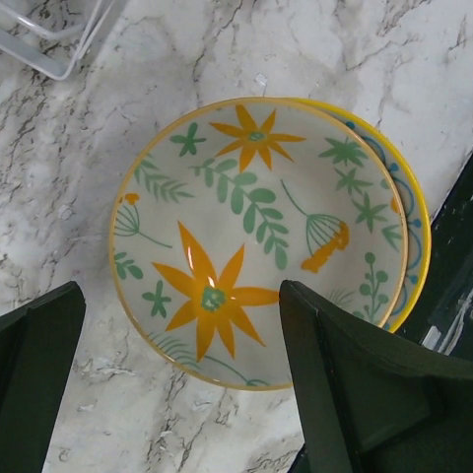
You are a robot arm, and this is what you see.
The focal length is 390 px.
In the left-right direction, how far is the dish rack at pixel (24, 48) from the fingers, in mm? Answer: From here, 73 millimetres to the left.
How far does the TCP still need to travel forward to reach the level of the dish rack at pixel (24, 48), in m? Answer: Something like 0.10 metres.
